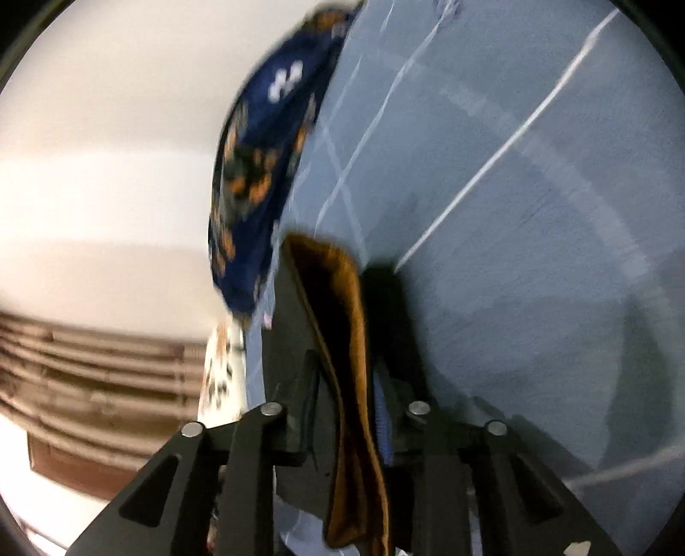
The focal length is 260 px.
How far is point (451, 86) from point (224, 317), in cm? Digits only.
122.1

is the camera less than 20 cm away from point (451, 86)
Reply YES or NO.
YES

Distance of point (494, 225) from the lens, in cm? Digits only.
9.4

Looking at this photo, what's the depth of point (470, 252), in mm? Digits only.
106

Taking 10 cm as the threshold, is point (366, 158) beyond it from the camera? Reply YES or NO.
YES

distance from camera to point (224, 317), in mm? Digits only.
1141

